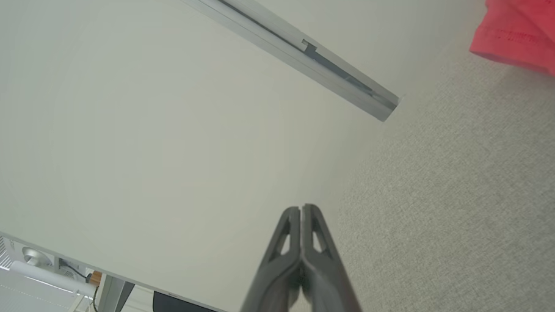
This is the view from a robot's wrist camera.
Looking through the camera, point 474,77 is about 11.0 inches away.
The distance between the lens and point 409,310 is 8.1 inches.
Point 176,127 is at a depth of 32.5 inches.
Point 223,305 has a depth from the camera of 46.9 inches.
